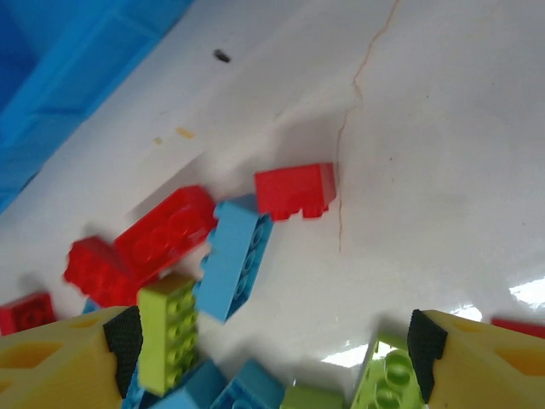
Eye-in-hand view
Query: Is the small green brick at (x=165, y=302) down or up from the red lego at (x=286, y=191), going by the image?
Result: down
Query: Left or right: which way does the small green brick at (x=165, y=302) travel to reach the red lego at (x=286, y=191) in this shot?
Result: right
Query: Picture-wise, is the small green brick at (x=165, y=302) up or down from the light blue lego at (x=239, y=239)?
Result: down
